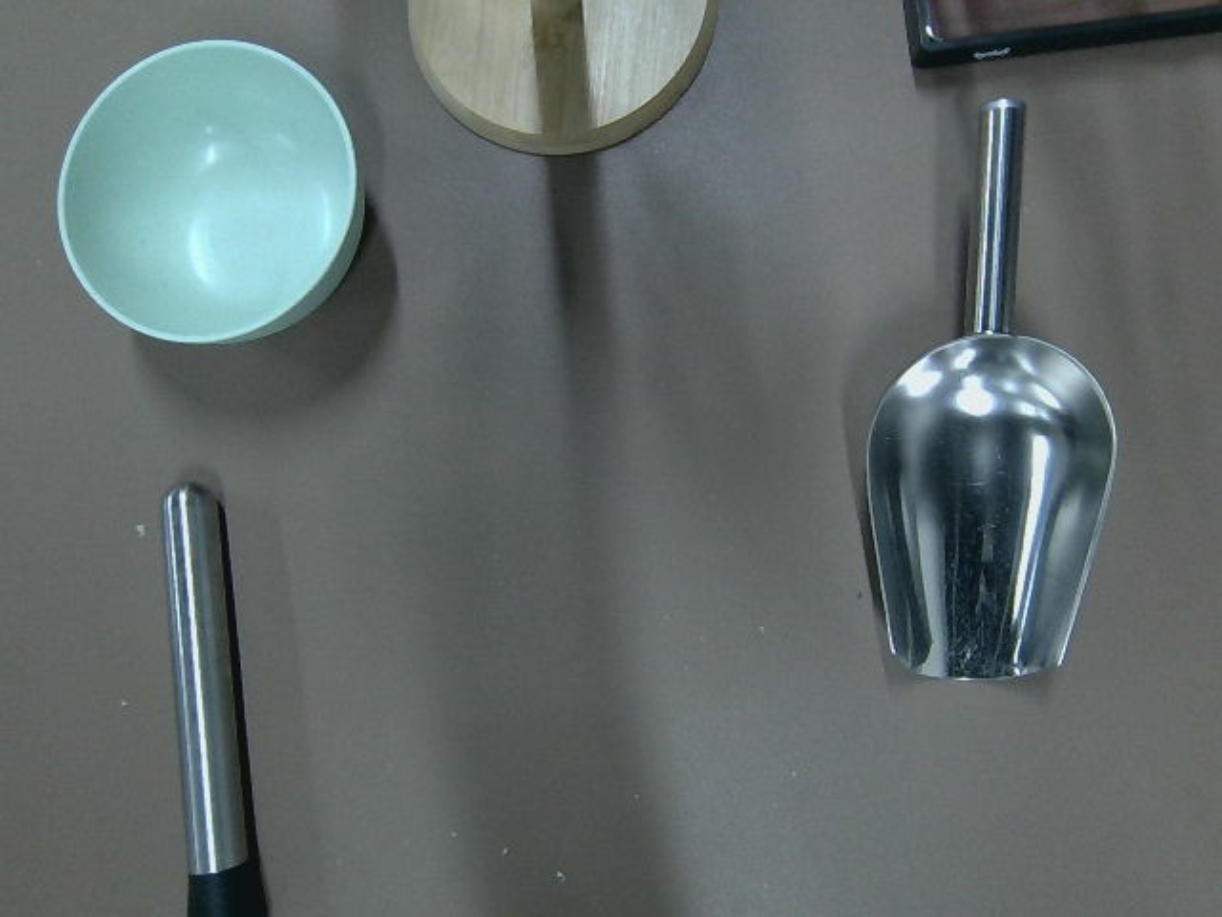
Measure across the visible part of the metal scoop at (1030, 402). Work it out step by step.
True size ≈ 8.0 cm
Edges: (907, 372), (1111, 423)
Size in the image = √((1111 - 907)² + (423 - 372)²) = 210 px
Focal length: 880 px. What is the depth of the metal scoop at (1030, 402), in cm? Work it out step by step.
Depth = focal length × true size / size in the image = 880 × 8.0 / 210 = 33.5 cm
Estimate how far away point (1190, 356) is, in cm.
38.5
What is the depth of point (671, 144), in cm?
41.7
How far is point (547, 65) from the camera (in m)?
0.415
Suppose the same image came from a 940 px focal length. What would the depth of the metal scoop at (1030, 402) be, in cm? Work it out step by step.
Depth = focal length × true size / size in the image = 940 × 8.0 / 210 = 35.8 cm
